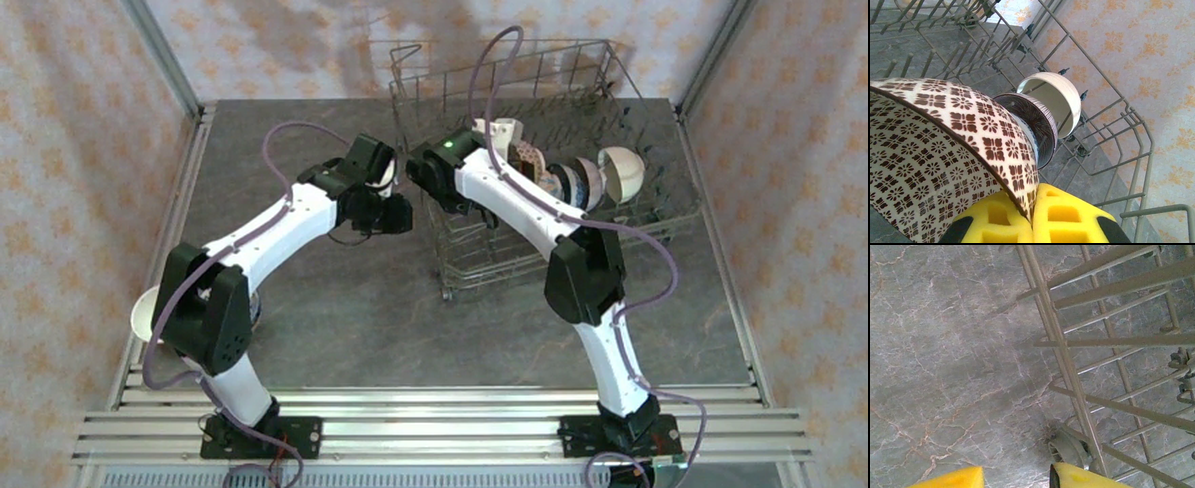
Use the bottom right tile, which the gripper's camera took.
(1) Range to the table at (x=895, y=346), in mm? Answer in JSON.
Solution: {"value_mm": 177}
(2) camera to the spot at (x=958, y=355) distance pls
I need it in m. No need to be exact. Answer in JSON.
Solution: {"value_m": 0.19}
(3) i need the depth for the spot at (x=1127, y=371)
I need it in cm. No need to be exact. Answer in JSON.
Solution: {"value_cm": 25}
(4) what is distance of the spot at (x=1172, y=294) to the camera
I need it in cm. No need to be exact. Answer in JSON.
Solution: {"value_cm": 27}
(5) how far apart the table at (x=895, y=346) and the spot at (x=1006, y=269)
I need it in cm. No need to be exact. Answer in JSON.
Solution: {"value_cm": 9}
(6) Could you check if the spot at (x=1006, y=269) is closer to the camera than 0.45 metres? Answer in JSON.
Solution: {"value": true}
